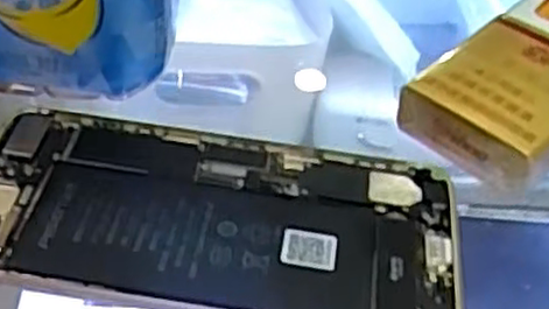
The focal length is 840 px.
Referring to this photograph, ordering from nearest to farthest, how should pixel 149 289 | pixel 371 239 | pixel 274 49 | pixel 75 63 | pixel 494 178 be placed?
pixel 149 289 → pixel 371 239 → pixel 75 63 → pixel 274 49 → pixel 494 178

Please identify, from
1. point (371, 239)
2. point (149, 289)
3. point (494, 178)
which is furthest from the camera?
point (494, 178)

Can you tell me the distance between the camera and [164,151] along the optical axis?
29.1 cm

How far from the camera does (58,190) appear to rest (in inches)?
10.70

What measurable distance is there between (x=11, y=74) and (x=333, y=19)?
37.2 centimetres

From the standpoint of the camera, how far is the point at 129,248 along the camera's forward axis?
25.5 cm

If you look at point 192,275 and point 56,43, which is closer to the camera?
point 192,275

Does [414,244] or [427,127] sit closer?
[414,244]

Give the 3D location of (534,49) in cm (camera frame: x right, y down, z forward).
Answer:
(9.6, -3.9, 31.1)

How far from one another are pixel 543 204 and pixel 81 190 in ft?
1.717

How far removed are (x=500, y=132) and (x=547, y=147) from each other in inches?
0.64

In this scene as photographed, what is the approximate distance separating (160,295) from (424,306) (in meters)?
0.078

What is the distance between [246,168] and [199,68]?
13.76 inches

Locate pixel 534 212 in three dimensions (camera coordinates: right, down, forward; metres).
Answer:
(0.217, 0.049, 0.706)

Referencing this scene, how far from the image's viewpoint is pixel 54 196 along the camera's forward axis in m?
0.270

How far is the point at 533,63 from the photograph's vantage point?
1.006ft

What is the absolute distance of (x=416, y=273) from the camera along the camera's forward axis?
10.20 inches

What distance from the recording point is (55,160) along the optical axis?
0.931 feet

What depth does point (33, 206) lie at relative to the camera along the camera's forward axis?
26.7 cm

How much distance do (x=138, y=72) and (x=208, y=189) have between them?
6.3cm

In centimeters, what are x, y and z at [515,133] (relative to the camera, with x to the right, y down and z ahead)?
(8.2, -0.7, 28.5)

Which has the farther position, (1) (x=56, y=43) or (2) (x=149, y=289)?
(1) (x=56, y=43)

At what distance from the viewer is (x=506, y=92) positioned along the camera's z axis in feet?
0.970
